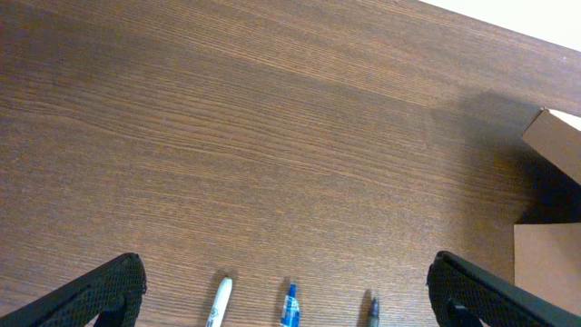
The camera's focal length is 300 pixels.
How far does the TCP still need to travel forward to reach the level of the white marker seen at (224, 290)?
Approximately 4.1 in.

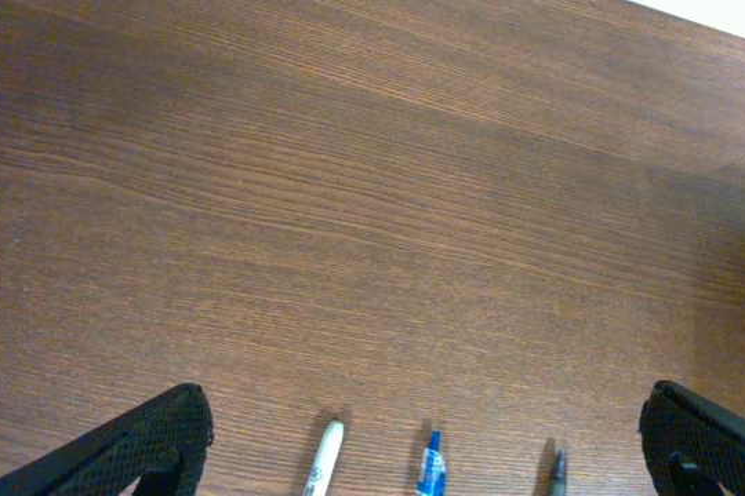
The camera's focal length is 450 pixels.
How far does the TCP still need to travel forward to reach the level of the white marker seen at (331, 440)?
Approximately 4.1 in.

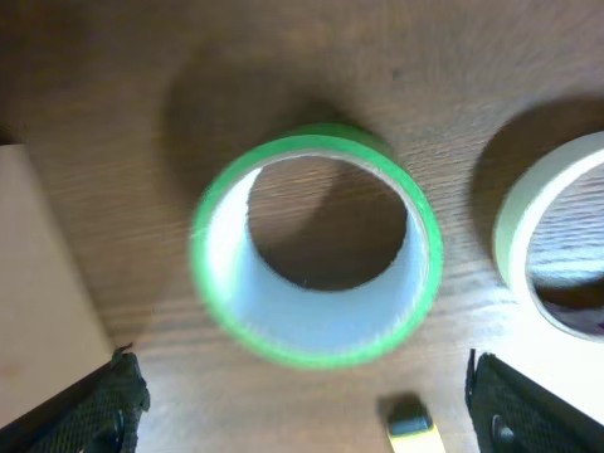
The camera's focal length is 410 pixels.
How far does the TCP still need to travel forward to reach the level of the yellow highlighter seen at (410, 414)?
Approximately 3.5 in.

